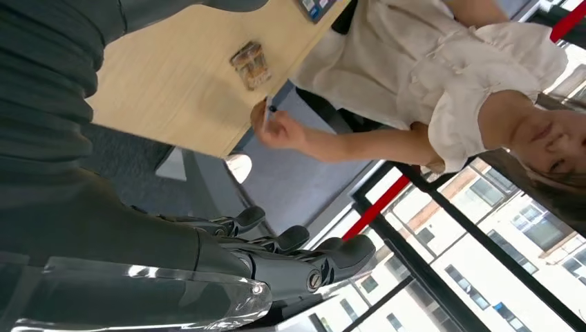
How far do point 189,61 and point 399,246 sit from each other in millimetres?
3303

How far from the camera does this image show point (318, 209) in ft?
11.497

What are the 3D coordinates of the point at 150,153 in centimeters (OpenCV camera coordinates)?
(-70.7, -8.4, 147.8)

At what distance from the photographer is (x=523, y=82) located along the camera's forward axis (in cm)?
62.6

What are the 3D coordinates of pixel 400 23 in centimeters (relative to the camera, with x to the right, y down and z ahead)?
(25.3, -34.3, 69.0)

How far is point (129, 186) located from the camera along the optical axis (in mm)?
1560

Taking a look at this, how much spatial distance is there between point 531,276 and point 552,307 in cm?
26.1

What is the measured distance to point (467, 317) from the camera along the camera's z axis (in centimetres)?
278.9

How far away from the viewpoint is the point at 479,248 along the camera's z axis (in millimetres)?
2965

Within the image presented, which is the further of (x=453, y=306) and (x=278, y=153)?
(x=453, y=306)

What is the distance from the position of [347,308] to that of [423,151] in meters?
3.437

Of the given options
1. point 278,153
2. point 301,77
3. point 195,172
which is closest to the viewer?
point 301,77

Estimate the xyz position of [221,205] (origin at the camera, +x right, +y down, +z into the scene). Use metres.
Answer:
(-0.321, 0.162, 1.352)

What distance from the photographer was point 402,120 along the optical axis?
0.757m

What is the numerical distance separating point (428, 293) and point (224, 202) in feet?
9.019

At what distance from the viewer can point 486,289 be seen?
2846mm

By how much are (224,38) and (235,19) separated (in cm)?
3.3

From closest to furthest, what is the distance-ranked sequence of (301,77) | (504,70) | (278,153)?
(504,70) → (301,77) → (278,153)

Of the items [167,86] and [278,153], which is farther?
[278,153]

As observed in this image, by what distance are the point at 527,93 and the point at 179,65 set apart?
0.699 m

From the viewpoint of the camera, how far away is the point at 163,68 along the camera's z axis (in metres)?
0.450

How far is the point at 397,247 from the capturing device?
3297 mm
